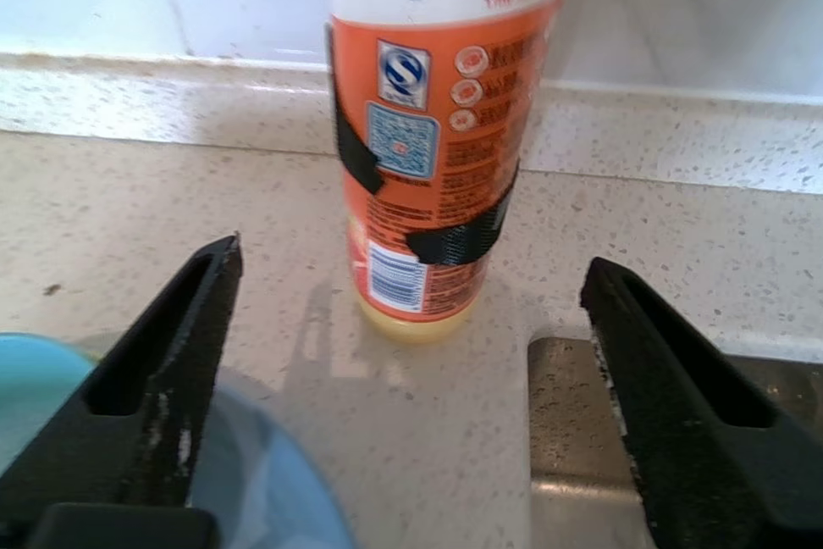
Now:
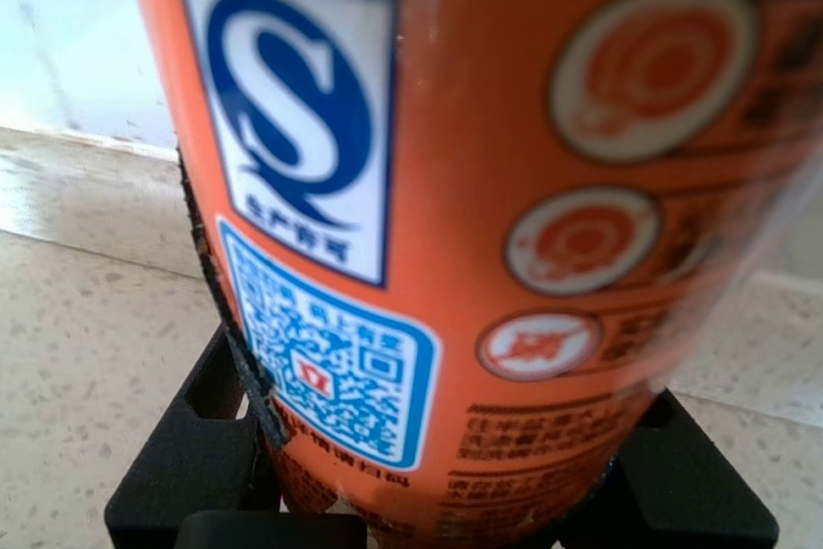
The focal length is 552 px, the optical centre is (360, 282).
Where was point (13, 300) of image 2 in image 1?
[165, 183]
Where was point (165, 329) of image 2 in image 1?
[277, 185]
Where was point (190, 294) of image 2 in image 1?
[284, 162]
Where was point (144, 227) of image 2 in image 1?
[248, 120]
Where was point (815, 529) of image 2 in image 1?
[687, 241]
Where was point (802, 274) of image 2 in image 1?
[678, 93]
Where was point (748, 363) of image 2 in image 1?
[650, 155]
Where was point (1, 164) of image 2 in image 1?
[143, 87]
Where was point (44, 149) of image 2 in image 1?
[172, 72]
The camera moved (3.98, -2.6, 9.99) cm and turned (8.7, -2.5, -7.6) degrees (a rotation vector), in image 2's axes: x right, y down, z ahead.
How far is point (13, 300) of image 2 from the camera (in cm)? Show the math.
Match in image 1: (165, 183)
Lens distortion: small
With the camera's turn undone = (165, 183) rotated by (-8.7, 2.5, 7.6) degrees = (204, 246)
Disparity in x = 204 - 13 = 191 px
Pixels from centre = 204 - 360 = -156 px
Depth = (focal length × move right - pixels from centre × move ahead) / disparity = (552 × 3.98 - (-156) × 9.99) / 191 = (2196.96 - (-1558.44)) / 191 = 3755.4 / 191 = 19.7 cm
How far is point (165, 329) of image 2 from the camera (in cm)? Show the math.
Match in image 1: (277, 185)
Lens distortion: small
With the camera's turn undone = (277, 185) rotated by (-8.7, 2.5, 7.6) degrees = (310, 262)
Disparity in x = 310 - 165 = 145 px
Pixels from centre = 310 - 360 = -50 px
Depth = (focal length × move right - pixels from centre × move ahead) / disparity = (552 × 3.98 - (-50) × 9.99) / 145 = (2196.96 - (-499.5)) / 145 = 2696.46 / 145 = 18.6 cm
